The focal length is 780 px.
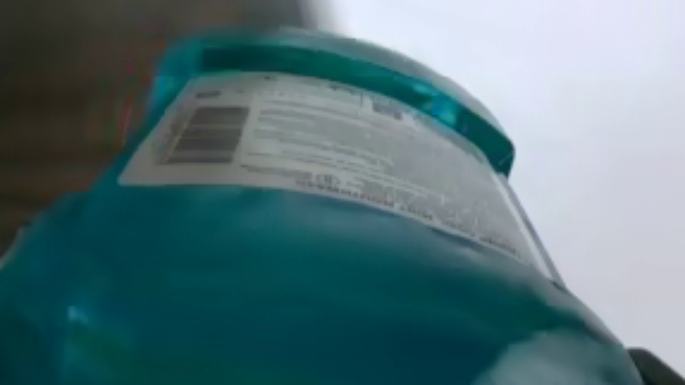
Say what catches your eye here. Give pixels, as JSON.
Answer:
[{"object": "barcode", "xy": [204, 135]}]

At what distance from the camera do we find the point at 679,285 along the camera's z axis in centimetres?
63.3

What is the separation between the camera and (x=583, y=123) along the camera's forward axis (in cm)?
60.3

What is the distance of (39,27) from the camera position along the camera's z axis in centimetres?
41.2

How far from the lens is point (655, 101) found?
0.572 metres

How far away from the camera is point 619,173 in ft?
2.000
